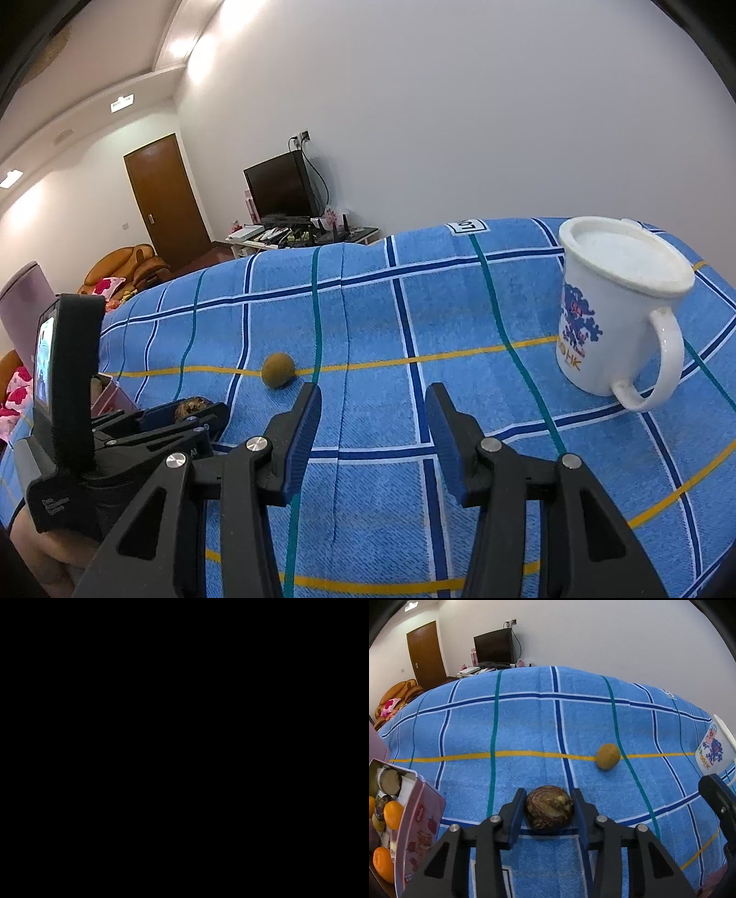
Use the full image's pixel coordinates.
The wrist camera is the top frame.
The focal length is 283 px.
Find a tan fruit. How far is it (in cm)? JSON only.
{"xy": [278, 370], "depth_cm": 20.9}
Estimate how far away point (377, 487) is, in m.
0.13
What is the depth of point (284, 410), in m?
0.20
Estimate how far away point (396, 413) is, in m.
0.18
